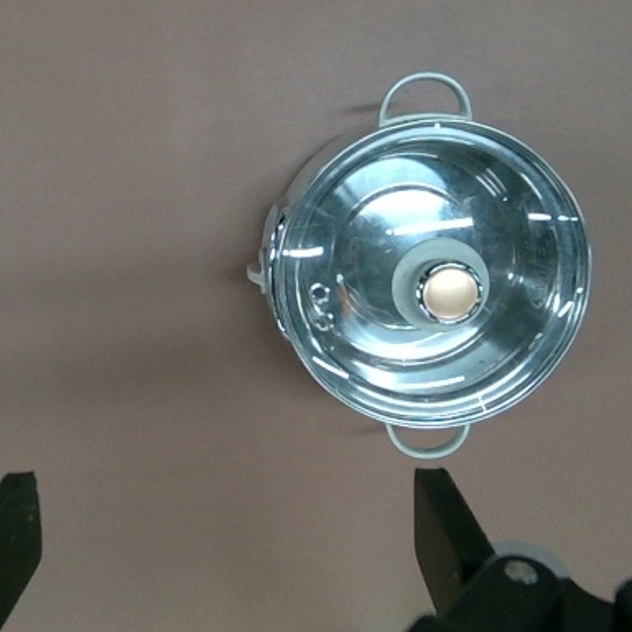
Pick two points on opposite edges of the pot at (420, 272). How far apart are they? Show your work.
Actual span ≈ 24.0 cm
Edges: (316, 381), (539, 158)
Span in pixels = √((539 - 316)² + (381 - 158)²) = 315 px
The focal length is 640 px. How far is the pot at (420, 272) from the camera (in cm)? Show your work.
Depth = focal length · actual span / span in pixels = 640 · 24.0 / 315 = 48.8 cm
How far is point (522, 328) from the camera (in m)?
0.53
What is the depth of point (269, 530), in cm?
66.0
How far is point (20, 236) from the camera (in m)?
0.62
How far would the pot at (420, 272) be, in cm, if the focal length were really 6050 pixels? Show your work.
Depth = focal length · actual span / span in pixels = 6050 · 24.0 / 315 = 461.0 cm
